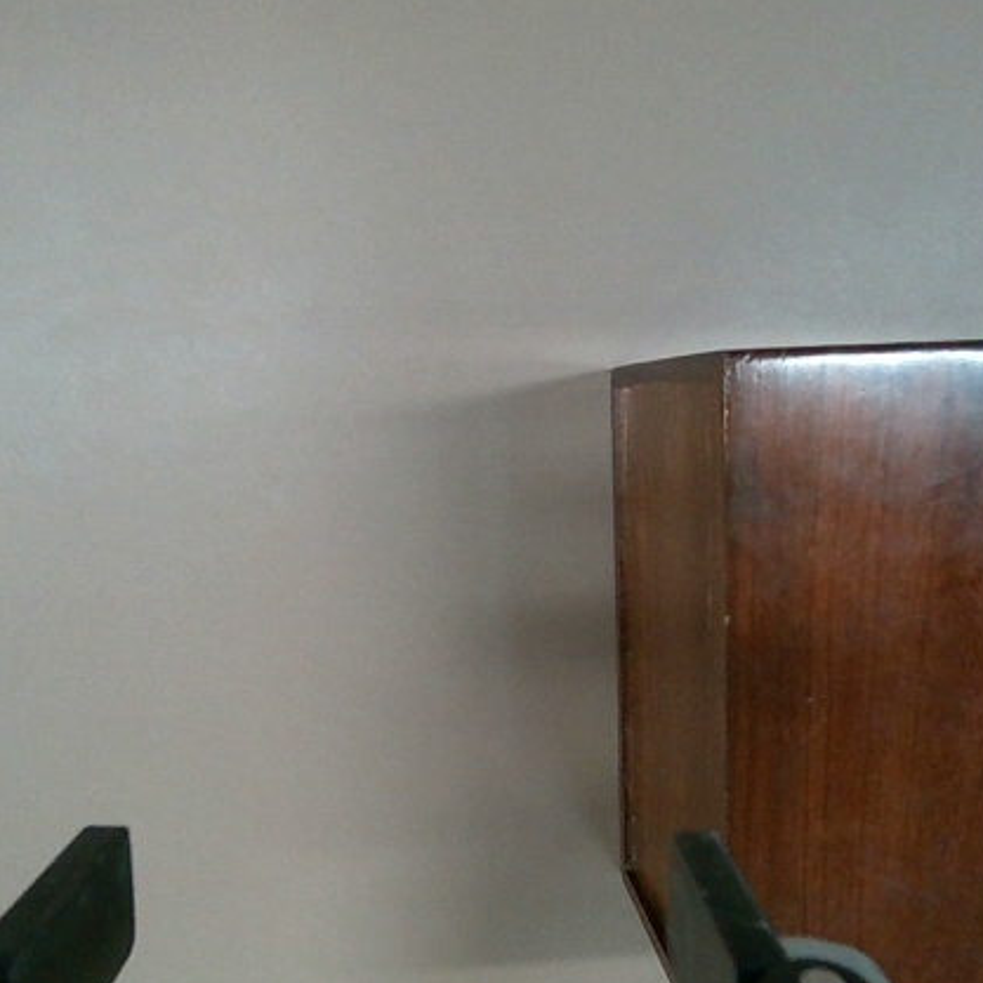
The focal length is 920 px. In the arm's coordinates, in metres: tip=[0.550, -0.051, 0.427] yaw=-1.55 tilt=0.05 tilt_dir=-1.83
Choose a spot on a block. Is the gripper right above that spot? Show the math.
Block: at (913, 564)
Going straight down, the gripper lands at: (409, 562)
Error right in the image ≈ 0.218 m
Error up in the image ≈ 0.021 m
Image right, in the arm's axes = (cos(yaw), sin(yaw)) = (cos(-1.55), sin(-1.55)) = (0.021, -1.000)
Image up, in the arm's axes = (-sin(yaw), cos(yaw)) = (1.000, 0.021)
Move = error right × image right + error up × image up = 0.218 × (0.021, -1.000) + 0.021 × (1.000, 0.021) = (0.026, -0.218) m
Goal = tip + move = (0.550, -0.051) + (0.026, -0.218) = (0.576, -0.269) m
Length of the move = √(0.026² + (-0.218)²) = 0.220 m
Lined up (within 0.02 m)? 0.220 ≥ 0.02, so no
